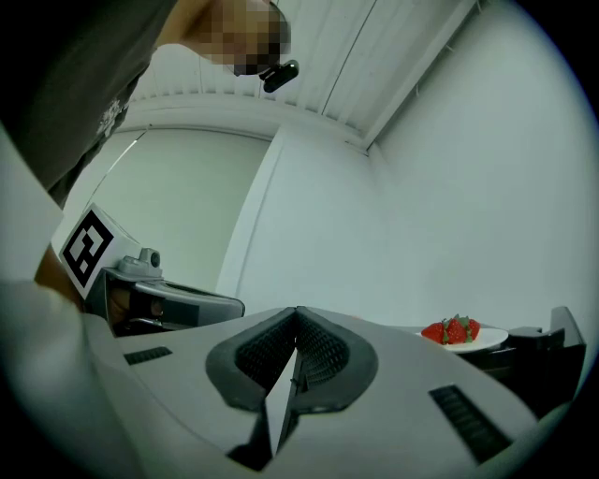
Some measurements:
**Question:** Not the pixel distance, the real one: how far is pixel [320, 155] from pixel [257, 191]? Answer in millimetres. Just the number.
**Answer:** 693

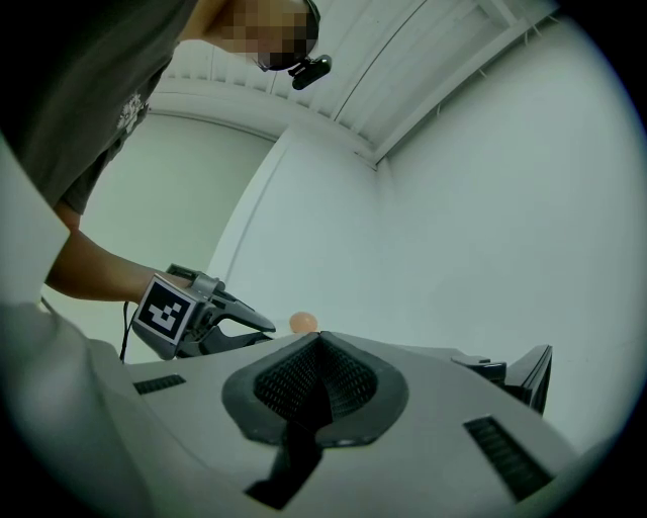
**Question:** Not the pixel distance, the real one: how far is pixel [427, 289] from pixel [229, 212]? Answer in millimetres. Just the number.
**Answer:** 1309

